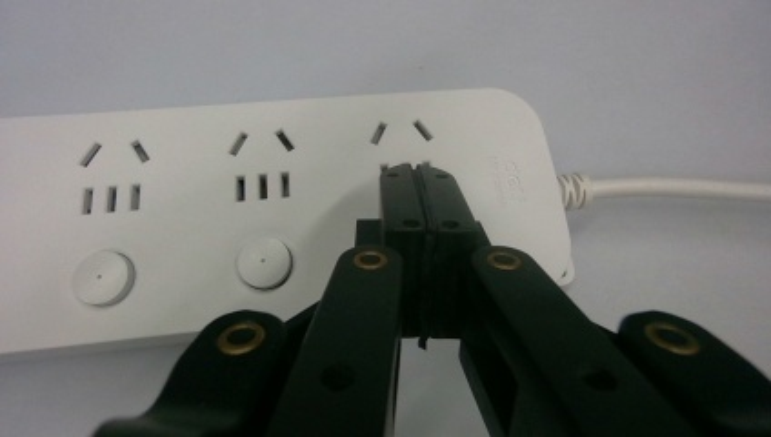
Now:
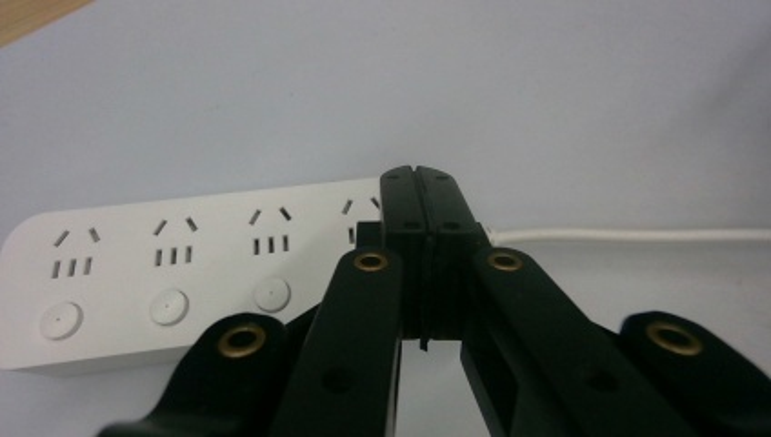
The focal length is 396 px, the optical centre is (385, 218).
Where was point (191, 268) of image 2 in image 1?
[140, 219]
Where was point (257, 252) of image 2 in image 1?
[241, 197]
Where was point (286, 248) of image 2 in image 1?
[286, 193]
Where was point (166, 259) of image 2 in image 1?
[100, 204]
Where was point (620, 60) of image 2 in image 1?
out of view
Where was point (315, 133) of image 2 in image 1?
[325, 34]
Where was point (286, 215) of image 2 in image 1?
[286, 143]
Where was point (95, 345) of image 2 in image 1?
out of view
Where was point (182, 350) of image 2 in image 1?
[129, 342]
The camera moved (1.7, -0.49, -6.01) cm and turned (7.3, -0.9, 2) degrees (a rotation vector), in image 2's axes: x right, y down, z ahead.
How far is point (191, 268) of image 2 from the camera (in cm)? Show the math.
Match in image 1: (140, 219)
Lens distortion: small
Corrected for the turn = (140, 219) rotated by (-7.3, 0.9, -2) degrees = (147, 278)
Parallax in x = 147 − 191 = -44 px
Pixels from centre = 147 − 385 = -238 px
Depth = (focal length × move right − pixels from centre × move ahead) ÷ parallax = (396 × 1.7 − (-238) × (-6.01)) ÷ (-44) = (673.2 − 1430.38) ÷ (-44) = -757.18 ÷ (-44) = 17.2 cm
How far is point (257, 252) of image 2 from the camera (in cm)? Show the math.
Match in image 1: (241, 197)
Lens distortion: small
Corrected for the turn = (241, 197) rotated by (-7.3, 0.9, -2) degrees = (248, 252)
Parallax in x = 248 − 257 = -9 px, too small to triangulate
Estimated depth ≈ 17.5 cm
